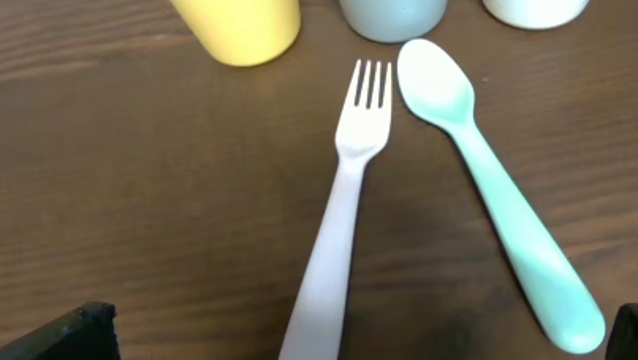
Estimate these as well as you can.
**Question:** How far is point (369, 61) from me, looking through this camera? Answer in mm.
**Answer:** 273 mm

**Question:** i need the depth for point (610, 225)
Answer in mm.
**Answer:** 205 mm

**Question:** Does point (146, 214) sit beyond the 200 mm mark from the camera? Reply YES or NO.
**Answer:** YES

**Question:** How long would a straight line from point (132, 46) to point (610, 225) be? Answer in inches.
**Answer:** 10.9 in

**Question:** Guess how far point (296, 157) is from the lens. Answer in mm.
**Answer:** 252 mm

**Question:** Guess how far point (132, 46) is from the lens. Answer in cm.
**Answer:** 31.5 cm

